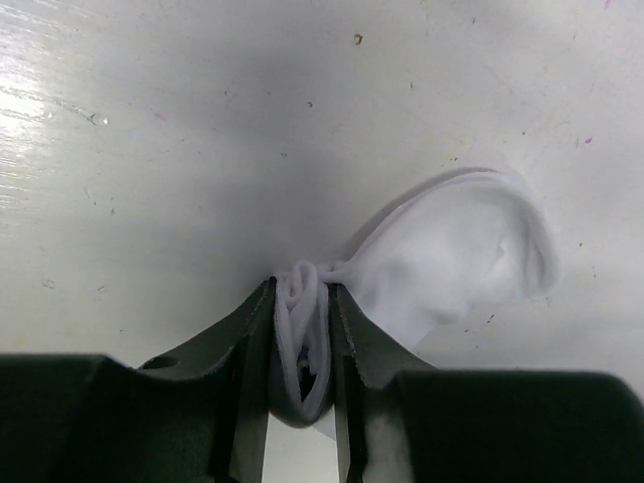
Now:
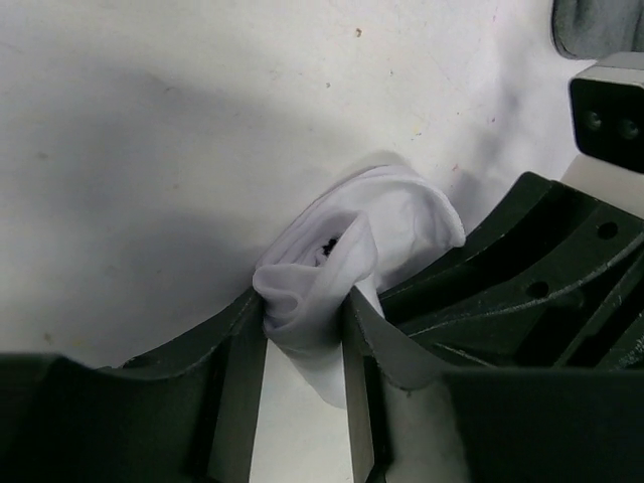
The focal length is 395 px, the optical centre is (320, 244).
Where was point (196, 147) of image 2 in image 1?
[132, 177]
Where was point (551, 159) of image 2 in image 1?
out of view
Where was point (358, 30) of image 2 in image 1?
[358, 36]
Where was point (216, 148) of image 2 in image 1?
[158, 177]
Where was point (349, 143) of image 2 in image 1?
[343, 171]
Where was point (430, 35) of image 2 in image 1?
[481, 35]
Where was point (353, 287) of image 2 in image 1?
moved
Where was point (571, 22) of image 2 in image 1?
out of view
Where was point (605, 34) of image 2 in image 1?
out of view
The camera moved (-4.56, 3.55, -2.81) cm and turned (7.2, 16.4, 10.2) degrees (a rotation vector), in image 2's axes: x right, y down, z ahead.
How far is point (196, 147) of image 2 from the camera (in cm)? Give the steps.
Match in image 1: (132, 177)
Lens distortion: small
With the camera's turn undone = (132, 177) rotated by (-7.2, -16.4, -10.2) degrees = (-37, 271)
Shift in x = -37 - 196 = -233 px
Pixels from centre = -37 - 320 = -357 px
Depth = (focal length · move right - pixels from centre · move ahead) / shift = (395 · (-4.56) - (-357) · (-2.81)) / (-233) = (-1801.2 - 1003.17) / (-233) = -2804.37 / (-233) = 12.0 cm
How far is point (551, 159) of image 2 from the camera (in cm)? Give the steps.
Match in image 1: out of view, so can't triangulate
Estimated depth ≈ 31.1 cm
